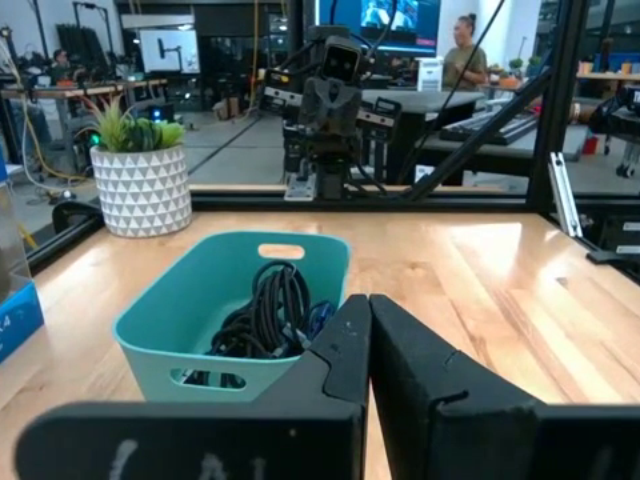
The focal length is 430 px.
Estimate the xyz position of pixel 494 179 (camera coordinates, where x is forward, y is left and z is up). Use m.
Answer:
(1.022, -0.415, 0.145)

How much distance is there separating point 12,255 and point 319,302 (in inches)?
11.48

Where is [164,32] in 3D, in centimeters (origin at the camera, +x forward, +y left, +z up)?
(543.3, 194.5, 260.0)

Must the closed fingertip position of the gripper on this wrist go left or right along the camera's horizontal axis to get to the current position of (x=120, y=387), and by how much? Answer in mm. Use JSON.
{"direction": "left", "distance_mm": 174}

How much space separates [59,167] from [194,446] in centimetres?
544.3

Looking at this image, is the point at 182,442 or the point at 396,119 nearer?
the point at 182,442

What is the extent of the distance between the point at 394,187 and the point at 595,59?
6.598 m

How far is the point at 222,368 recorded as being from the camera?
25.8cm

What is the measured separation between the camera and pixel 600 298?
0.482 metres

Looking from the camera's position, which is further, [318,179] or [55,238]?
[318,179]

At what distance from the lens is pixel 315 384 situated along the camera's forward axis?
63 mm

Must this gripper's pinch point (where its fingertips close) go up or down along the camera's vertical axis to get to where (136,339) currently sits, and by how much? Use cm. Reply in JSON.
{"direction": "down", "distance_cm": 5.0}

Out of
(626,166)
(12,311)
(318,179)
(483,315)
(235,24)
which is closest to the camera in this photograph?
(12,311)

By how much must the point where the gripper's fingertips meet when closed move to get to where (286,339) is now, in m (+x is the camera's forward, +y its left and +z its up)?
(0.232, 0.038, -0.058)

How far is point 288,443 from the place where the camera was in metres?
0.035

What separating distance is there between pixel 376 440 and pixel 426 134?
0.874m

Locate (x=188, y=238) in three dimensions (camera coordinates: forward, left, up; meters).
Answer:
(0.657, 0.199, 0.003)

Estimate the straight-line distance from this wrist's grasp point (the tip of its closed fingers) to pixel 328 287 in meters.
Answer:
0.335

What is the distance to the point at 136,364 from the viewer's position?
10.74 inches

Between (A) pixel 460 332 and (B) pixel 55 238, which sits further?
(B) pixel 55 238

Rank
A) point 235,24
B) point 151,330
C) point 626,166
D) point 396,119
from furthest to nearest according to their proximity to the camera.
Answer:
point 235,24 → point 626,166 → point 396,119 → point 151,330

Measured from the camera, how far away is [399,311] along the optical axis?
93 mm

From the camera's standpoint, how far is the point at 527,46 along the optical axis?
4.740 m

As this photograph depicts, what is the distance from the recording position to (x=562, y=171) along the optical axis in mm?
714

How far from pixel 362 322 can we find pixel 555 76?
77.1 centimetres

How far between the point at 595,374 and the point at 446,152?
0.742 metres

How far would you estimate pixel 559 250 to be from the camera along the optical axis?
2.004ft
